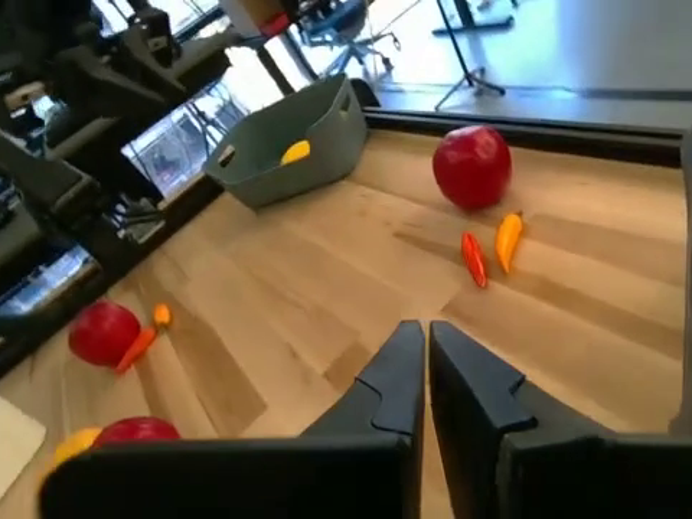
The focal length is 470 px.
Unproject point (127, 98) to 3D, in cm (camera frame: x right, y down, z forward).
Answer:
(-17.7, -13.2, 39.6)

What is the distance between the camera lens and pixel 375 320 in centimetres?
36.6

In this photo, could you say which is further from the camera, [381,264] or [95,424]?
[95,424]

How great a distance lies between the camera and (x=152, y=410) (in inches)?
17.23

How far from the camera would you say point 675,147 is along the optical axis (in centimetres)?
30.4

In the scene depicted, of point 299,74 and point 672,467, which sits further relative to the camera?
point 299,74

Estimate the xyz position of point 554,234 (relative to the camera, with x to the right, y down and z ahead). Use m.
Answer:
(0.153, -0.019, 0.330)

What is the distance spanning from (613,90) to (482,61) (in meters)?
1.07

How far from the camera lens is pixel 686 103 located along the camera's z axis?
1621 millimetres

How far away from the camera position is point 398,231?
43.4cm

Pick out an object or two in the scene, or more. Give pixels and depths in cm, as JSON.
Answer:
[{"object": "yellow fruit", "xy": [296, 150], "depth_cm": 57.5}]

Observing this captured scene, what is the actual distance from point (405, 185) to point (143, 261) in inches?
17.42

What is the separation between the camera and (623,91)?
6.142 ft

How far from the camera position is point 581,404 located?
0.774ft

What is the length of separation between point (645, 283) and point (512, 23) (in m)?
3.29

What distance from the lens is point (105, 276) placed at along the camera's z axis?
0.71 metres

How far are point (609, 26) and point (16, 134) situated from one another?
276.6 cm

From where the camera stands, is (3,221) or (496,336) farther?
(3,221)
